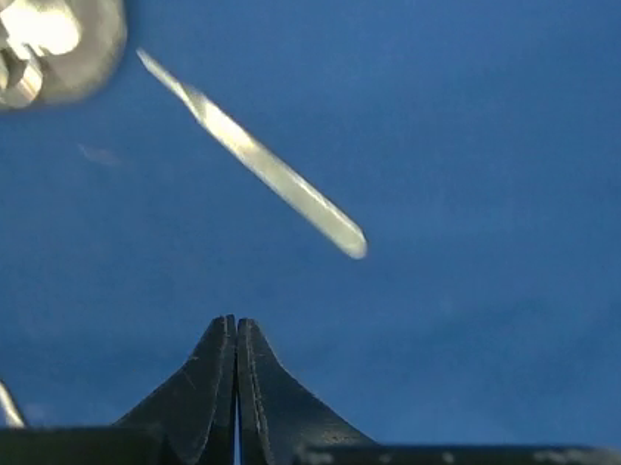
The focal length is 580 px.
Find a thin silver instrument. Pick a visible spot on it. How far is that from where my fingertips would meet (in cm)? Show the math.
Where the fingertips would meet: at (236, 333), depth ≈ 14.9 cm
Thin silver instrument: at (264, 164), depth ≈ 25.4 cm
Forward = object depth - fingertip depth = 25.4 - 14.9 = 10.5 cm
Right of the fingertips ≈ 1.1 cm
Down from the fingertips ≈ -6.1 cm
Total distance = √(forward² + right² + down²) = √(10.5² + 1.1² + (-6.1)²) = 12.2 cm
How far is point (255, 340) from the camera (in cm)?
12.6
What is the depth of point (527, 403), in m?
0.27
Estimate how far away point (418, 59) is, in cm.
23.9
